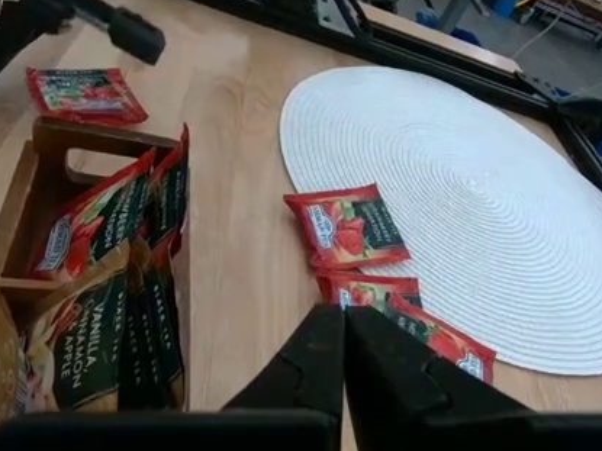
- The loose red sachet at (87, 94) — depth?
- 31.3 cm
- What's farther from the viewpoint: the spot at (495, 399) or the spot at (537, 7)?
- the spot at (537, 7)
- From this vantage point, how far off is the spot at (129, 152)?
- 22.8 cm
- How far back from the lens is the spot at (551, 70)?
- 340.2 cm
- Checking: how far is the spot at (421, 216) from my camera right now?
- 36.8 cm
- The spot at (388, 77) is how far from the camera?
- 51.5 cm
